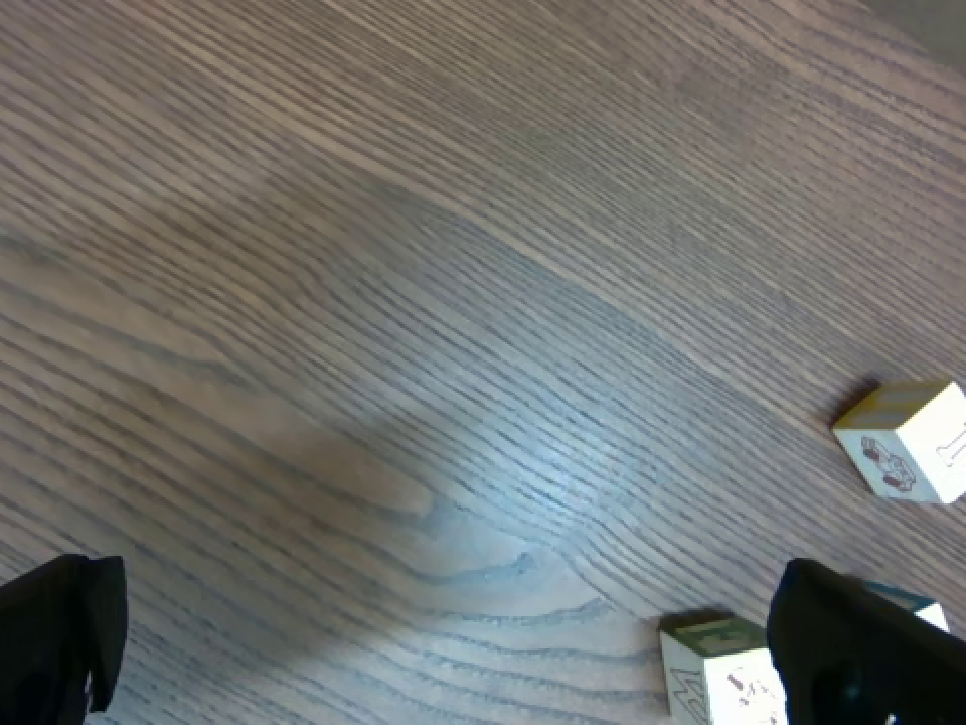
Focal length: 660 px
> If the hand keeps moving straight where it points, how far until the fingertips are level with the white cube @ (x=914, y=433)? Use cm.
Approx. 11.0cm.
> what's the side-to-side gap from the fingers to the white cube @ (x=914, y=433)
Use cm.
Right 16.1cm.
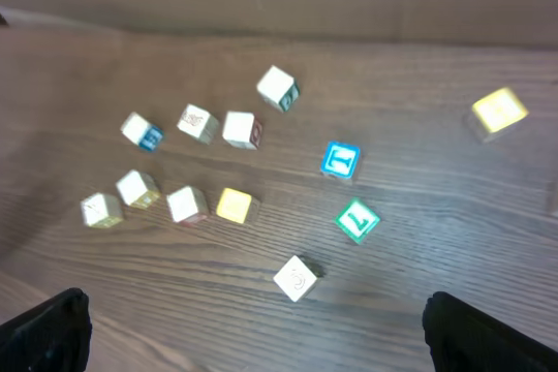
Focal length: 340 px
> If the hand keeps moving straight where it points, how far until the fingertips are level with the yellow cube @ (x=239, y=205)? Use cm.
Approx. 22.3cm.
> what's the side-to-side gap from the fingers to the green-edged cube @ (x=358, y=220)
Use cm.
Right 8.0cm.
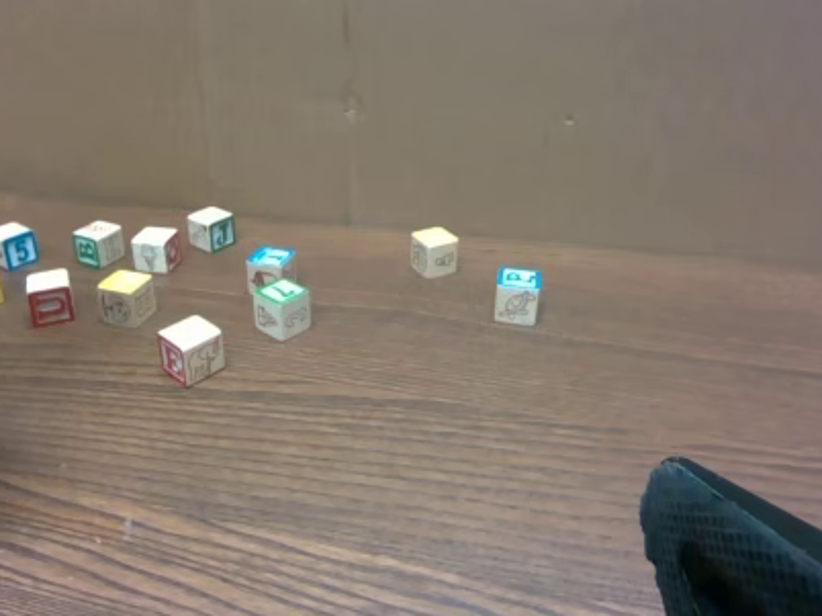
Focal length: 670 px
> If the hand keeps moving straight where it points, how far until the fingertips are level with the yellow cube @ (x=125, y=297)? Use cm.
Approx. 34.6cm.
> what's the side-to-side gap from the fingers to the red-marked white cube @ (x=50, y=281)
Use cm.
Left 20.8cm.
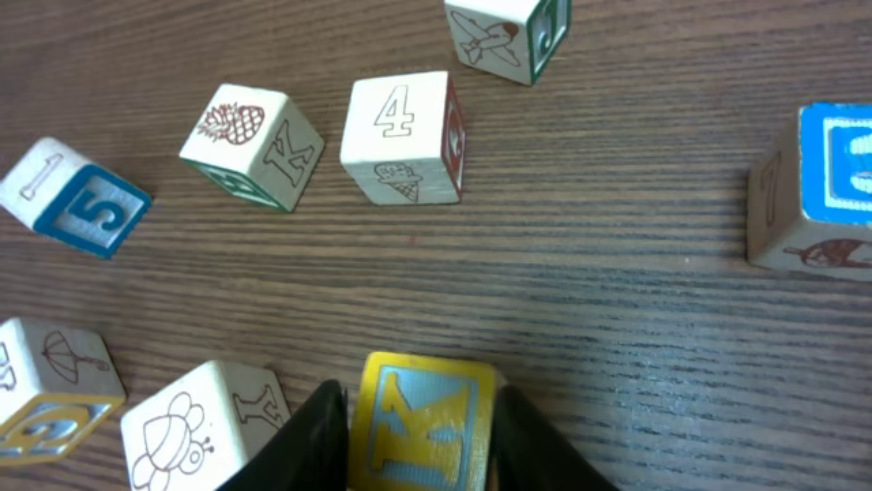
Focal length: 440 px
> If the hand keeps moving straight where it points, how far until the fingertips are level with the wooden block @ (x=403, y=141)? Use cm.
Approx. 5.3cm.
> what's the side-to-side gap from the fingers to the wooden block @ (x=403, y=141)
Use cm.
Left 0.8cm.
